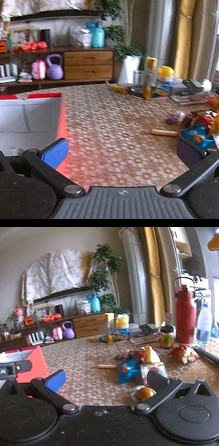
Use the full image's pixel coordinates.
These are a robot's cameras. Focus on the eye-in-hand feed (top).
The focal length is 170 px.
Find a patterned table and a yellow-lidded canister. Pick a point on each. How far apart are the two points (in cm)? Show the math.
Patterned table: pixel (115, 111), depth ≈ 51.5 cm
Yellow-lidded canister: pixel (165, 82), depth ≈ 60.7 cm
Difference in the image plane ≈ 20.3 cm
Depth difference = 60.7 - 51.5 = 9.2 cm
Straight-line distance = √(difference in the image plane² + depth difference²) = √(20.3² + 9.2²) = 22.3 cm
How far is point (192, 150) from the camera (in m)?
0.105
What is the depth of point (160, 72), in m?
0.607
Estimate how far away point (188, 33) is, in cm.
154.9
